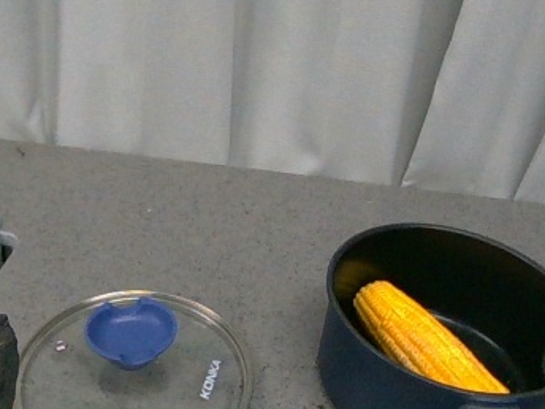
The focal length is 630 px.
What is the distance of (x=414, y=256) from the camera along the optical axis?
50.6cm

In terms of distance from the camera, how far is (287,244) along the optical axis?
0.609 m

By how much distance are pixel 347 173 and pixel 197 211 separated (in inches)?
7.33

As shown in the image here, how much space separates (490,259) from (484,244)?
1.2cm

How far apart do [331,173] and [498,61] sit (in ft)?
0.673

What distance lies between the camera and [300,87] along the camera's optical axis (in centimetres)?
68.1

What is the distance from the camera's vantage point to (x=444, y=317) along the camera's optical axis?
0.525 metres

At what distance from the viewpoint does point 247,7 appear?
64.5 cm

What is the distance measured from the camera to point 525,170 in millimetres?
718

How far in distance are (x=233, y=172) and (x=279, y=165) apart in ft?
0.180

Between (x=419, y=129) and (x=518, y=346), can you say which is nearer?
(x=518, y=346)

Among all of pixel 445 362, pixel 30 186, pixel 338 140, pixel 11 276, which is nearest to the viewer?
pixel 445 362

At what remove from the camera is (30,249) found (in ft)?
1.846

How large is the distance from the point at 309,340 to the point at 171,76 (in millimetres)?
327

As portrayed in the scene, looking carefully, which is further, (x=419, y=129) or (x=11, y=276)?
(x=419, y=129)

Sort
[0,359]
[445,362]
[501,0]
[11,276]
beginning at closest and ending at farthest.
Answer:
[0,359], [445,362], [11,276], [501,0]

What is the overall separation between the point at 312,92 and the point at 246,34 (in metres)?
0.093

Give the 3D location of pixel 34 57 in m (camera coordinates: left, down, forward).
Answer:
(0.267, -0.164, 0.691)

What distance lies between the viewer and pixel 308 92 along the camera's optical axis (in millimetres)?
682

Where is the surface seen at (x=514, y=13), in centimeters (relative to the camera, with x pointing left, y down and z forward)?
(-22.3, -17.7, 61.0)

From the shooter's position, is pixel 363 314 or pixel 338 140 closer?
pixel 363 314

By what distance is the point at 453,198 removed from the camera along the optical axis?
718 mm

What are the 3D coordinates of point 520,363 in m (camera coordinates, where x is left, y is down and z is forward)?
(-0.182, 0.118, 0.478)
